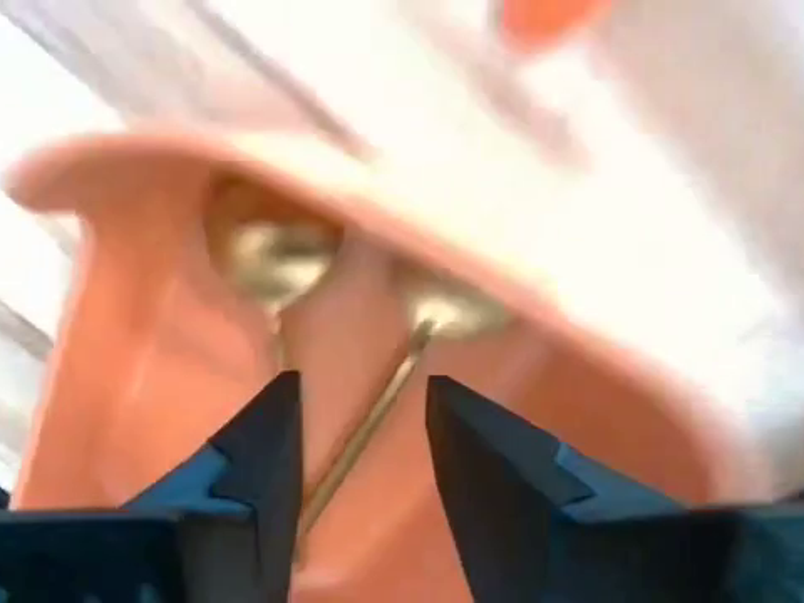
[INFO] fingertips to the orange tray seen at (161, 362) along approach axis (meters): 0.08
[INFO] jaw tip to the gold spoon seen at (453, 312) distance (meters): 0.07
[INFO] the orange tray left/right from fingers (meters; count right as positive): -0.07
